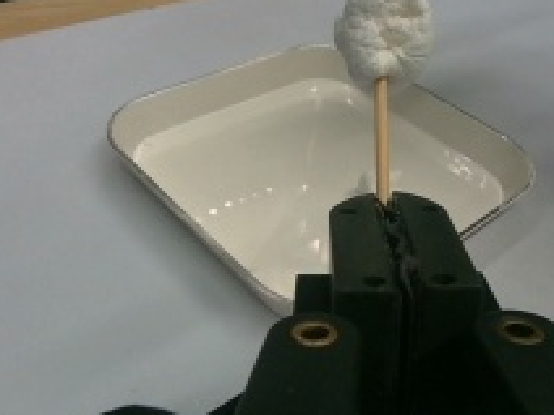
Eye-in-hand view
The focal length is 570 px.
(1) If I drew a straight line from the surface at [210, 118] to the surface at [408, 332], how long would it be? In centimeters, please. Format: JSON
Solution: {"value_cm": 22.9}
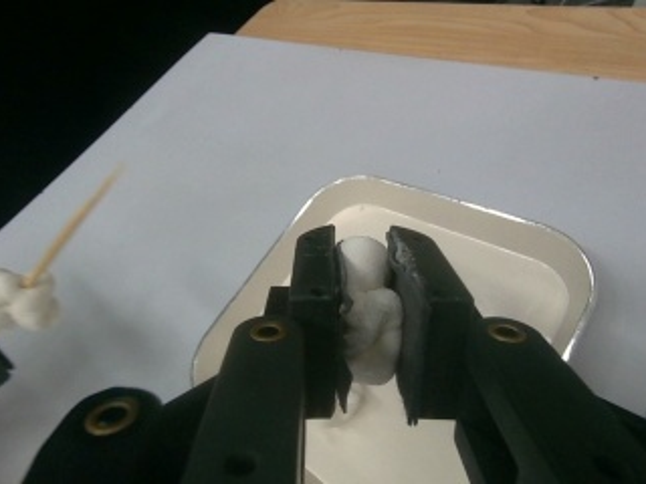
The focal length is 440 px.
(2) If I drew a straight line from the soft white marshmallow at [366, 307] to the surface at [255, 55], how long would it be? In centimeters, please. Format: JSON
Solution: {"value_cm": 39.4}
